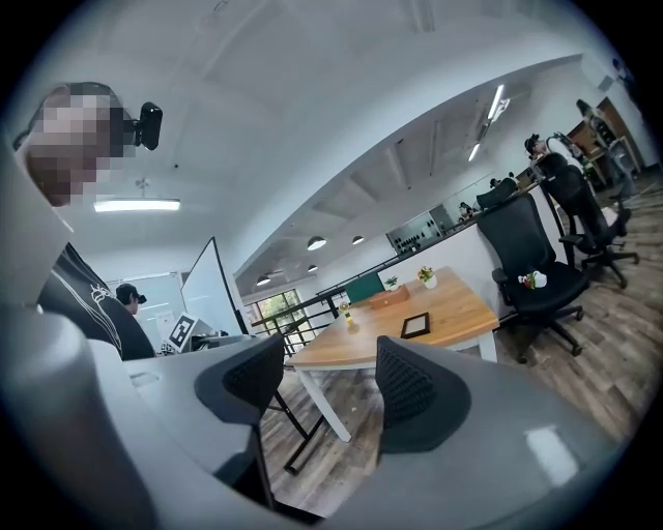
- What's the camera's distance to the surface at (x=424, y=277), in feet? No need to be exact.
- 3 ft
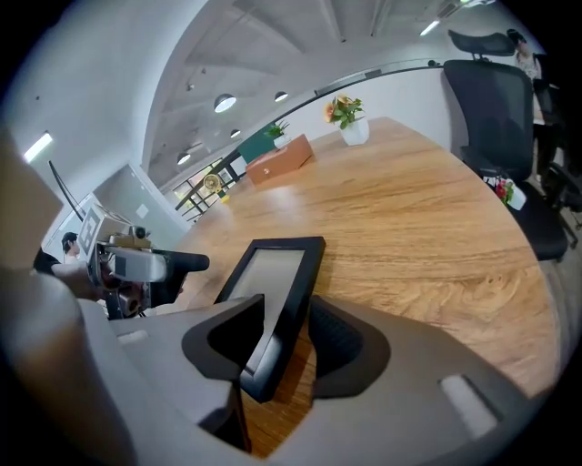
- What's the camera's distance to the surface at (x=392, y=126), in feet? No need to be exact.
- 1 ft
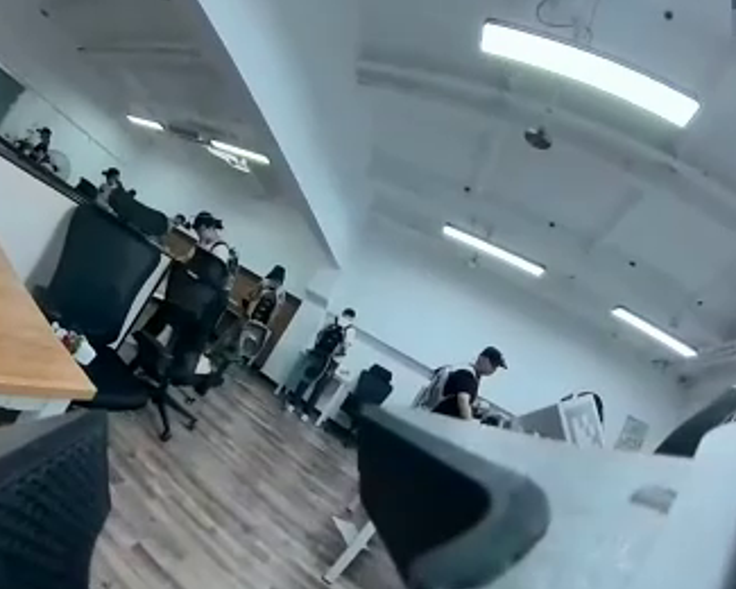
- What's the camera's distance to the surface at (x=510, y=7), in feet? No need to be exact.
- 7 ft
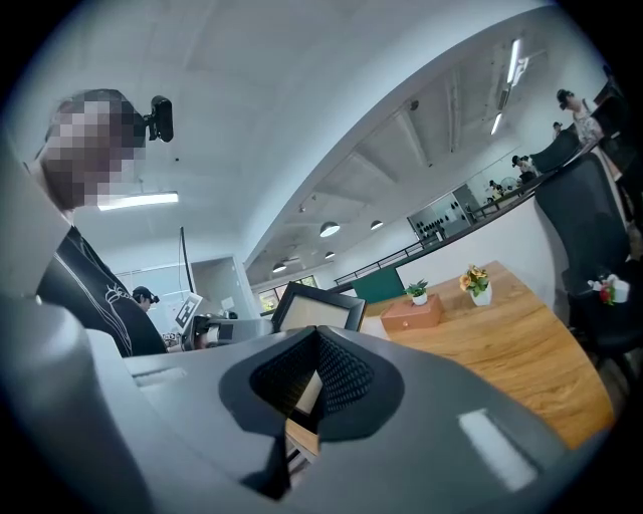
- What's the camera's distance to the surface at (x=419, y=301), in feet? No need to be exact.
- 2 ft
